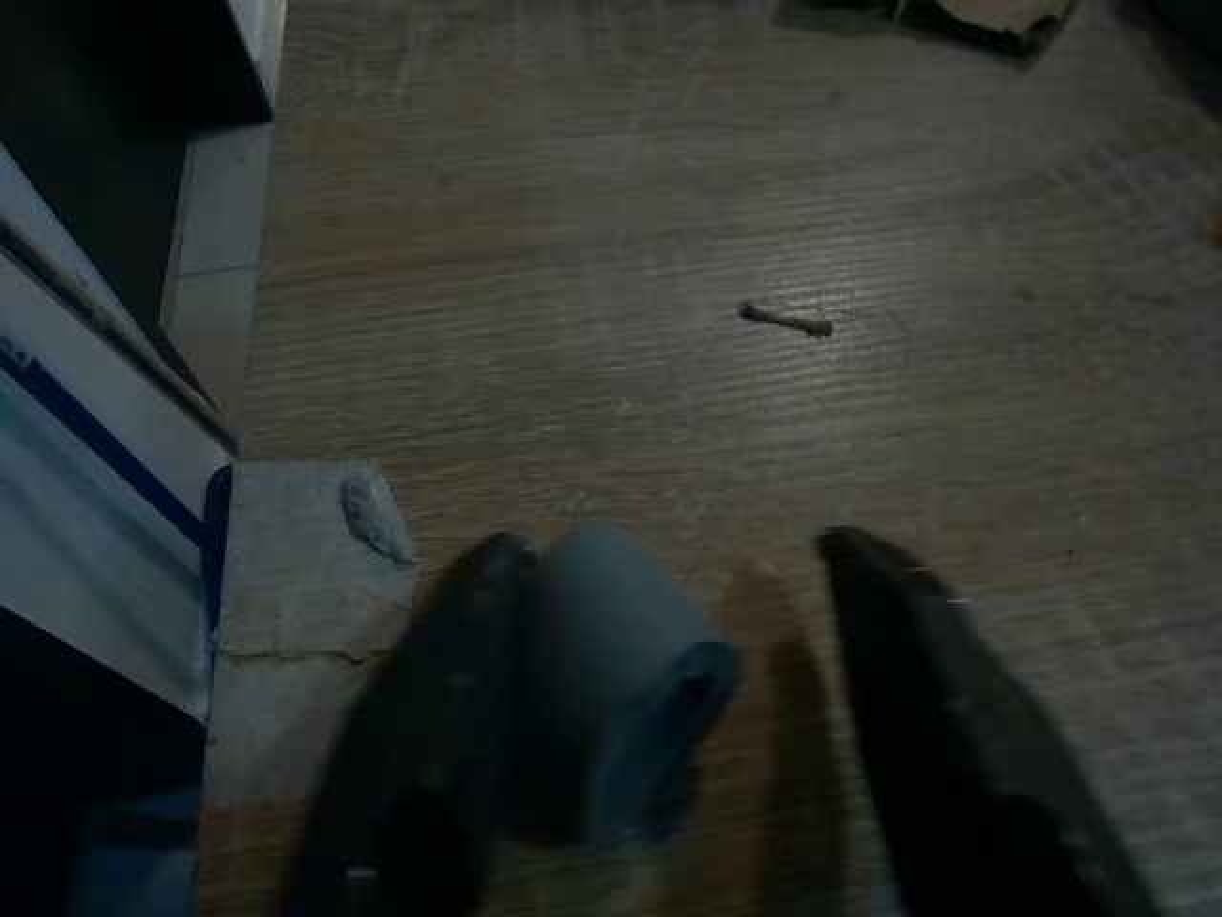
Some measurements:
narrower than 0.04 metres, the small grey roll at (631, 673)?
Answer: yep
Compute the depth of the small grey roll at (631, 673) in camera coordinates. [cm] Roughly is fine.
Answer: 9 centimetres from the camera.
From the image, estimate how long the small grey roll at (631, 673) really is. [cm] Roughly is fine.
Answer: 4 centimetres or so.
